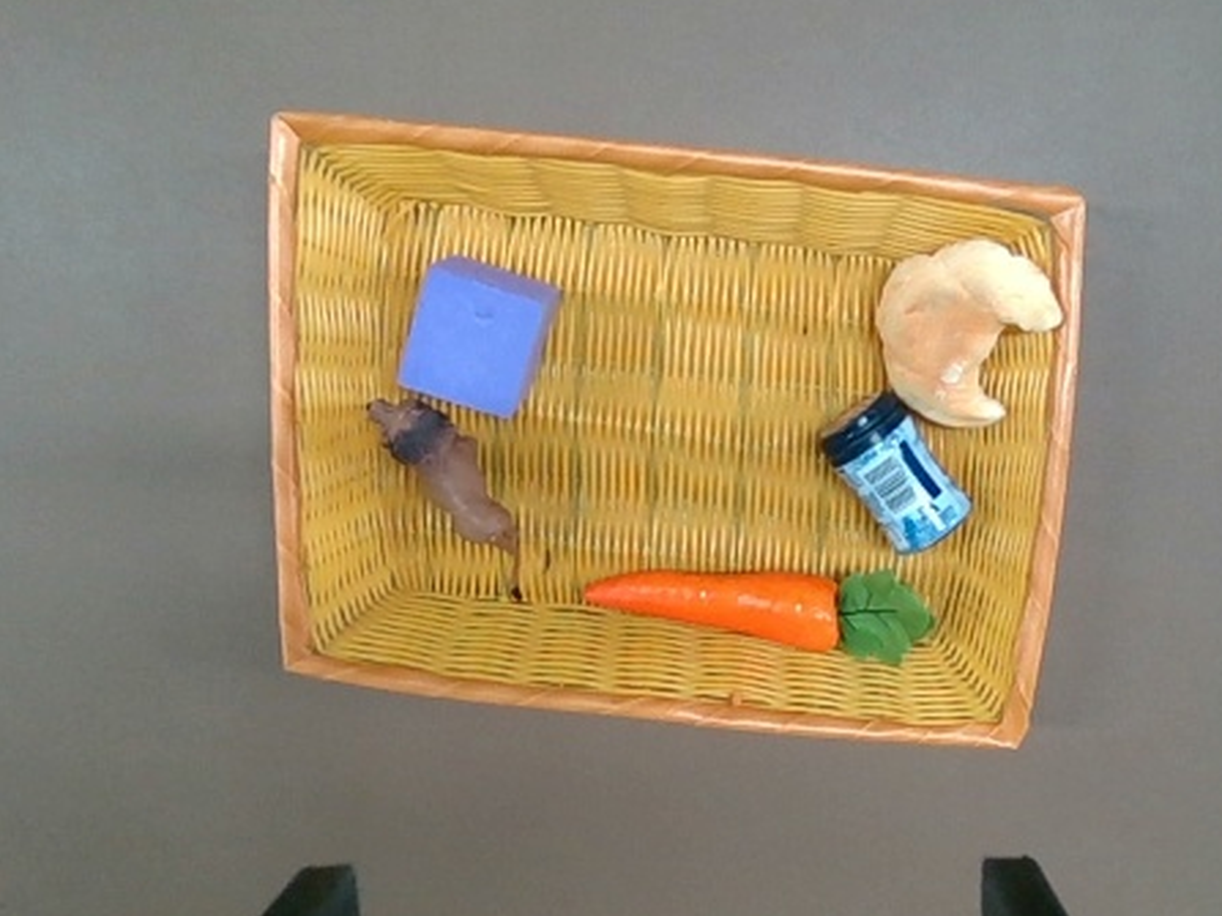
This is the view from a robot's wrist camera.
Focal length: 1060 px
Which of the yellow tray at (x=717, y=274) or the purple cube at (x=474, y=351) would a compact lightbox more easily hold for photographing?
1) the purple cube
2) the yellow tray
1) the purple cube
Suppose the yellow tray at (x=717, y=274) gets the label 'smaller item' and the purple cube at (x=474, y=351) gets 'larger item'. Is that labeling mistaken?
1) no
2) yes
2) yes
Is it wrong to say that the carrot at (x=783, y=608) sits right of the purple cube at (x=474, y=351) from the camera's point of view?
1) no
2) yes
1) no
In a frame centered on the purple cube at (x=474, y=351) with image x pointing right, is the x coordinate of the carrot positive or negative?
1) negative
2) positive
2) positive
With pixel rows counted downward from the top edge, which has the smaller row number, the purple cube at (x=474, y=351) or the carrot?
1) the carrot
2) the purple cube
2) the purple cube
